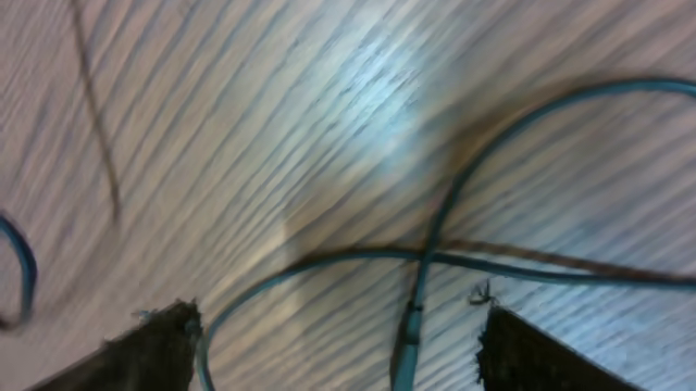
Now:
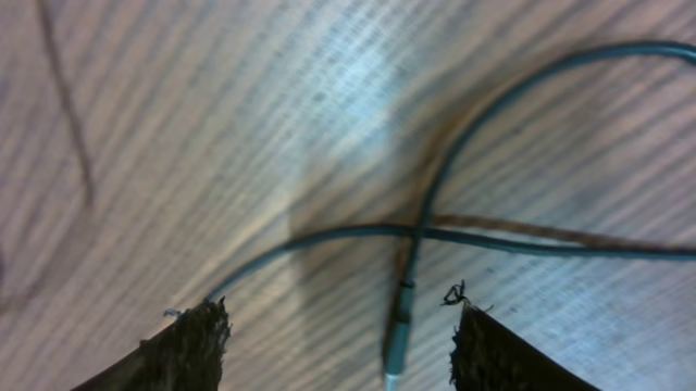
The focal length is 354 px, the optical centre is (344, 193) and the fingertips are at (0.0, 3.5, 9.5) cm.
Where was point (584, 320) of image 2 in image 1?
[594, 348]
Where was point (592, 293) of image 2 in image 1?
[600, 321]
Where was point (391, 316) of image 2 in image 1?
[400, 337]
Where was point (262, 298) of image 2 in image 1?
[274, 314]
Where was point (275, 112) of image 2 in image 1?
[291, 138]
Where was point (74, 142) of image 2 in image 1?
[104, 162]
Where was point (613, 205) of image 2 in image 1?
[621, 234]
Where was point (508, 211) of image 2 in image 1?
[515, 237]
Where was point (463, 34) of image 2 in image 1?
[470, 68]
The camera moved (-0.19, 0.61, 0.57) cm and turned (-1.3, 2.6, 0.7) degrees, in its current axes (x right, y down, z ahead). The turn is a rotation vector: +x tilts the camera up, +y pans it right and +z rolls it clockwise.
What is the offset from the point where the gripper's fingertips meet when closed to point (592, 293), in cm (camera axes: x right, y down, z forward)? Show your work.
Match in image 1: (600, 321)
Lens distortion: small
With the camera's turn undone = (600, 321) rotated by (1.3, -2.6, -0.7) degrees = (576, 305)
Shift in x = 576 - 592 = -16 px
Pixels from centre = 576 - 344 = 232 px
Depth = (focal length · move right - pixels from centre · move ahead) / shift = (354 · (-0.19) - 232 · 0.57) / (-16) = (-67.26 - 132.24) / (-16) = -199.5 / (-16) = 12.5 cm
Right of the camera ≈ 8.9 cm
Down from the camera ≈ 3.6 cm
From the fingertips = (right, down, depth) - fingertips = (8.9, 3.6, 12.5) - (0.0, 3.5, 9.5) = (8.9, 0.1, 3.0) cm
Is that point where the fingertips would close? no
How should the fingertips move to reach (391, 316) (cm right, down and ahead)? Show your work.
Match in image 1: (400, 337)
Lens distortion: small
With the camera's turn undone = (400, 337) rotated by (1.3, -2.6, -0.7) degrees = (385, 326)
Shift in y = 326 - 316 = 10 px
Pixels from centre = 326 - 193 = 133 px
Depth = (focal length · move down - pixels from centre · move ahead) / shift = (354 · 0.61 - 133 · 0.57) / 10 = (215.94 - 75.81) / 10 = 140.13 / 10 = 14.0 cm
Right of the camera = (x - centre x) · depth / focal length = (391 - 344) · 14.0 / 354 = 1.9 cm
Down from the camera = (y - centre y) · depth / focal length = (316 - 193) · 14.0 / 354 = 4.9 cm
From the fingertips = (right, down, depth) - fingertips = (1.9, 4.9, 14.0) - (0.0, 3.5, 9.5) = (1.9, 1.4, 4.5) cm
Is that point where the fingertips would close? no
